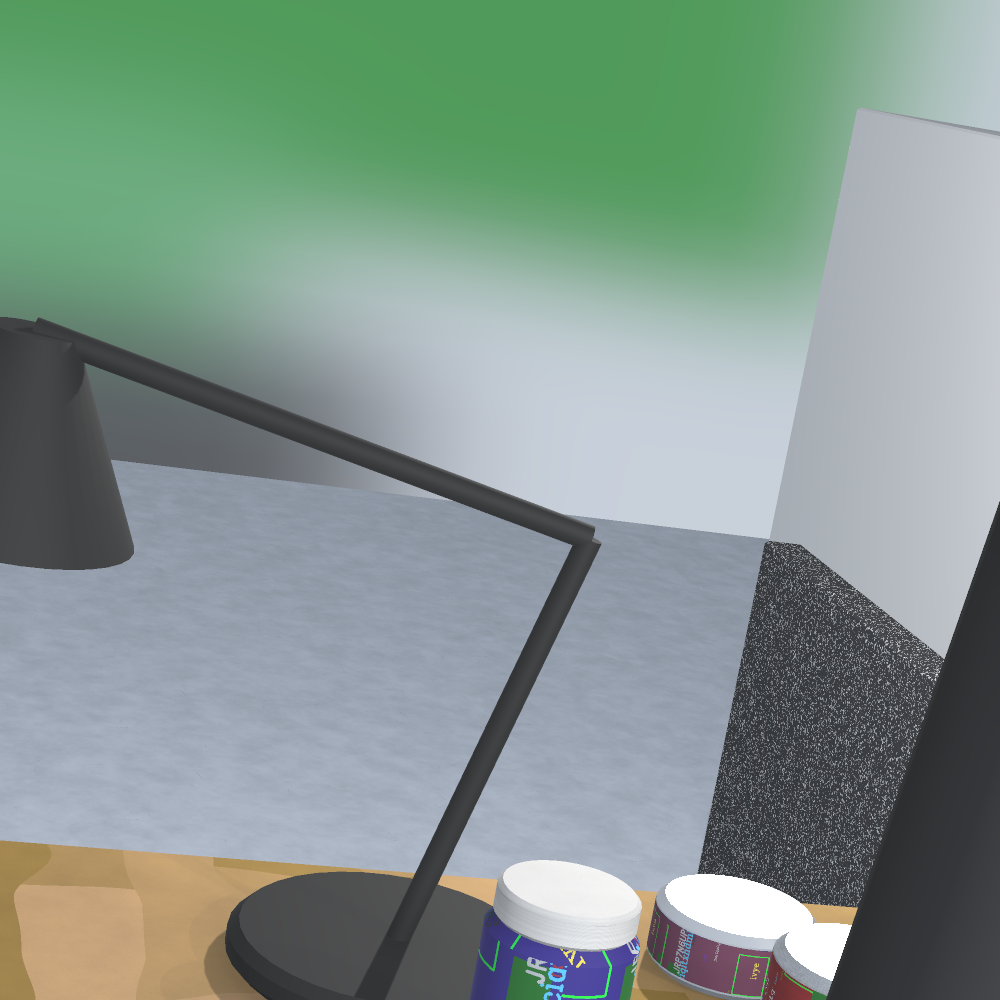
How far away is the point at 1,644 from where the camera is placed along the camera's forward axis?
3.83 m

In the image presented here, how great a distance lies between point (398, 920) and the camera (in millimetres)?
1040

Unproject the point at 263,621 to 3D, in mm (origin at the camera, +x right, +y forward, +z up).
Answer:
(-463, 4243, -238)

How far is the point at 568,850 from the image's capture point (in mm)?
3334

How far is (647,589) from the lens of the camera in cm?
501.8

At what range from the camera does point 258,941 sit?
1014 millimetres

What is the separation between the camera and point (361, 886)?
1097mm

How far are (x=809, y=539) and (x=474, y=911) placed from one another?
2.29 m

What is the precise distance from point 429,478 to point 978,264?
2.01 meters

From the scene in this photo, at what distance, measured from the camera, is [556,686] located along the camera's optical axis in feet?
13.63

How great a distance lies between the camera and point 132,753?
11.219 feet

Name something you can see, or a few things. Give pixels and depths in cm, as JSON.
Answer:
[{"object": "jar", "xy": [558, 935], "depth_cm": 88.1}]

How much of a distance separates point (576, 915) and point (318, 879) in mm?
248

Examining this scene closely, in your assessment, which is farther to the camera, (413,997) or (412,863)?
(412,863)

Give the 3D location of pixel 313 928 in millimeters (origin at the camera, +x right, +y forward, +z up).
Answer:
(-89, 1038, -205)

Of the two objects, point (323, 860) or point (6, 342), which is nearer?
point (6, 342)

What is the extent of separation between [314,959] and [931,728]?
2.062 feet
